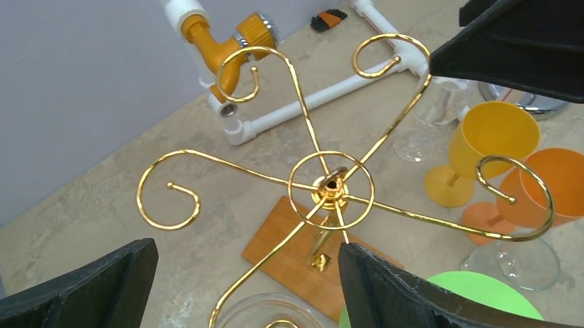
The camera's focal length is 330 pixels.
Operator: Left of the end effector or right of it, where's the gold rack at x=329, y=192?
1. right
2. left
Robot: 1
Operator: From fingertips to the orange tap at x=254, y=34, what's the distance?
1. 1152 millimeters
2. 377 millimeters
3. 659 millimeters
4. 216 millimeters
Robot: 4
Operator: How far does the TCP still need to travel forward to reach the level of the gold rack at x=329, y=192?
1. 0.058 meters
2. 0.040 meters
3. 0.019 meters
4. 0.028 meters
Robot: 1
